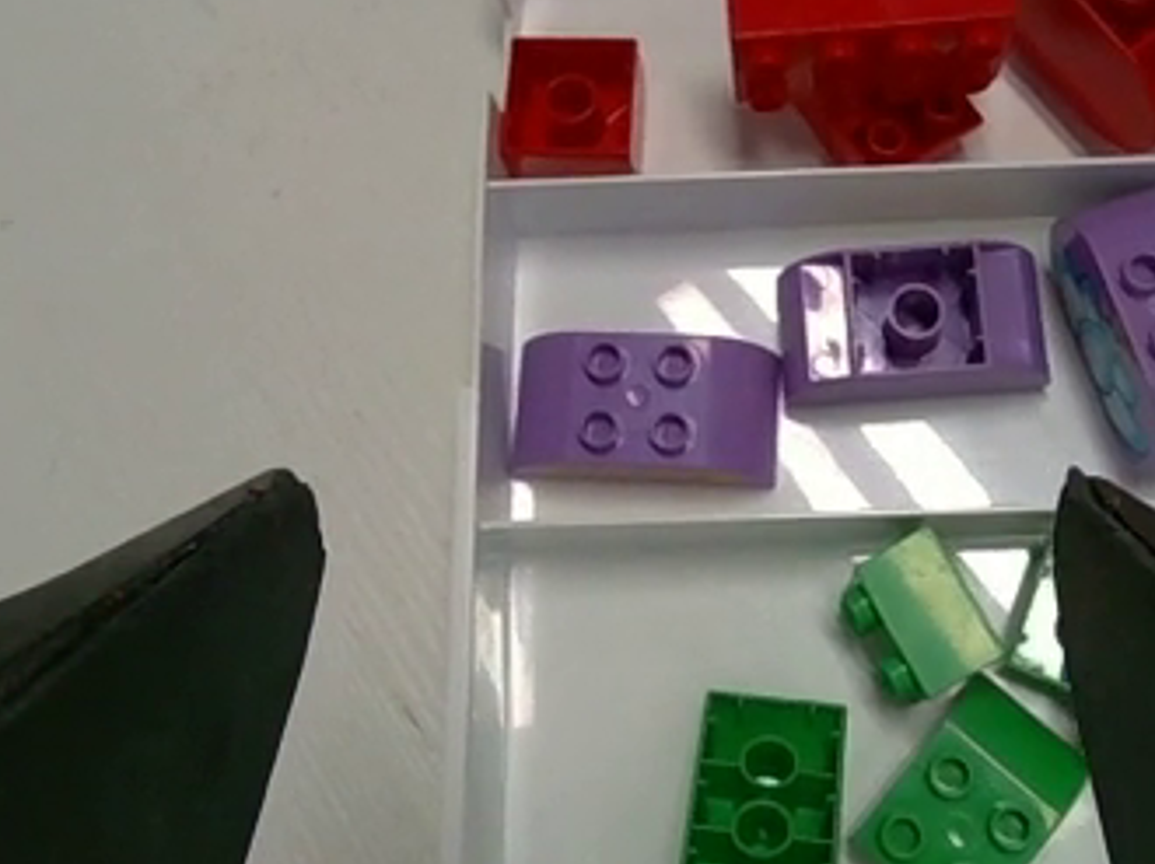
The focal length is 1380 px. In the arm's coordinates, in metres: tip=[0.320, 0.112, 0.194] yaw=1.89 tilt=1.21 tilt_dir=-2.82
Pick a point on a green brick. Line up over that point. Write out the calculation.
Green brick: pixel (918, 617)
Spot straight below the gripper: (728, 666)
Offset right in the picture ~ 0.040 m
Offset up in the picture ~ 0.007 m
Picture right, in the arm's axes = (cos(yaw), sin(yaw)) = (cos(1.89), sin(1.89)) = (-0.314, 0.949)
Picture up, in the arm's axes = (-sin(yaw), cos(yaw)) = (-0.949, -0.314)
Move = offset right * picture right + offset up * picture up = 0.040 * (-0.314, 0.949) + 0.007 * (-0.949, -0.314) = (-0.019, 0.036) m
Goal = tip + move = (0.320, 0.112) + (-0.019, 0.036) = (0.301, 0.148) m
Length of the move = sqrt((-0.019)**2 + 0.036**2) = 0.041 m
Lined up to begin with (within 0.02 m)? 0.041 >= 0.02, so no
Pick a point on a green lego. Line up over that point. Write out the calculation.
Green lego: pixel (768, 757)
Spot straight below the gripper: (728, 666)
Offset right in the picture ~ 0.009 m
Offset up in the picture ~ -0.021 m
Picture right, in the arm's axes = (cos(yaw), sin(yaw)) = (cos(1.89), sin(1.89)) = (-0.314, 0.949)
Picture up, in the arm's axes = (-sin(yaw), cos(yaw)) = (-0.949, -0.314)
Move = offset right * picture right + offset up * picture up = 0.009 * (-0.314, 0.949) + (-0.021) * (-0.949, -0.314) = (0.017, 0.015) m
Goal = tip + move = (0.320, 0.112) + (0.017, 0.015) = (0.337, 0.127) m
Length of the move = sqrt(0.017**2 + 0.015**2) = 0.023 m
Lined up to begin with (within 0.02 m)? 0.023 >= 0.02, so no
